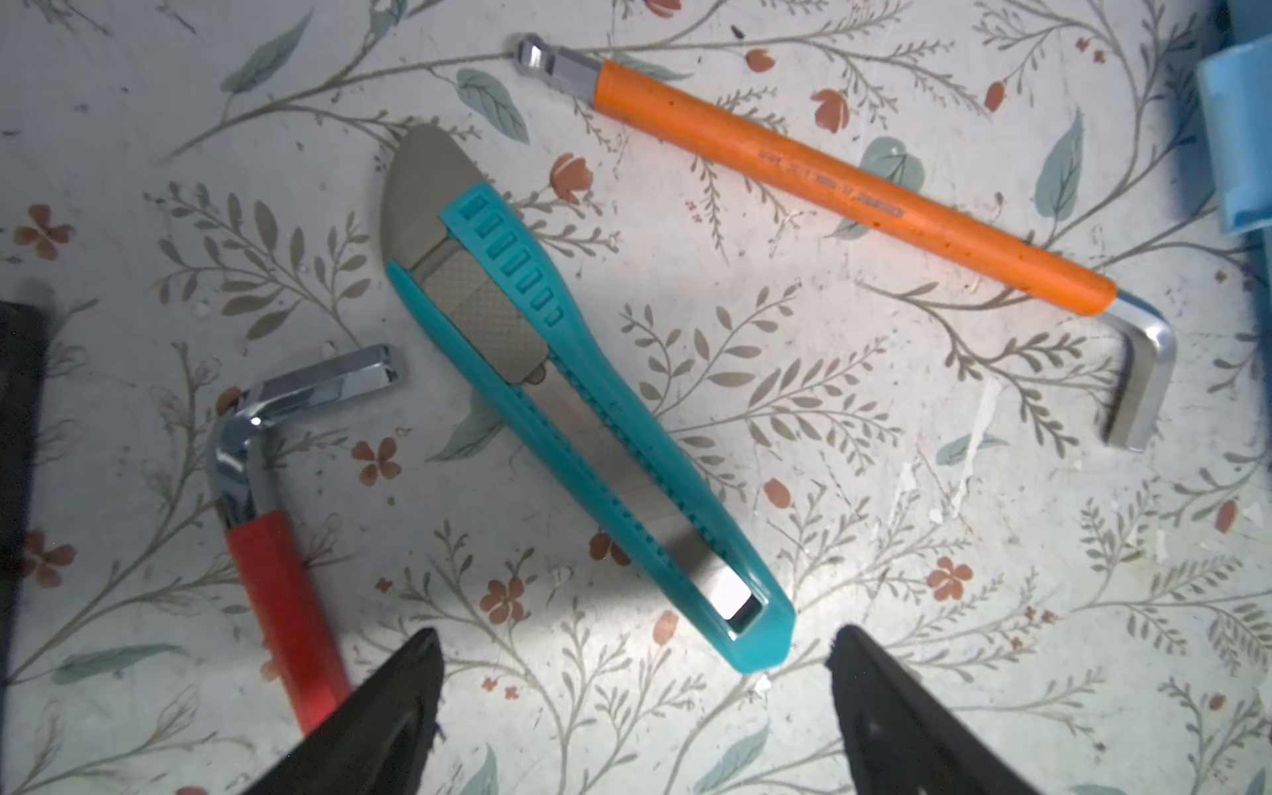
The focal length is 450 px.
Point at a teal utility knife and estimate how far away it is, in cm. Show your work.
Position in the image: (474, 277)
Endpoints: (390, 169), (774, 665)
Size in pixels = √((774 − 390)² + (665 − 169)²) = 627 px
Actual size ≈ 15.7 cm
Depth = focal length × actual size / size in pixels = 450 × 15.7 / 627 = 11.3 cm
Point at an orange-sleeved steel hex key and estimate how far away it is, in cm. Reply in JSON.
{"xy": [625, 95], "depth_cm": 11.4}
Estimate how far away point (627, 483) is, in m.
0.12
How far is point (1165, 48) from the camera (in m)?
0.14
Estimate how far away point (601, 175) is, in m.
0.12
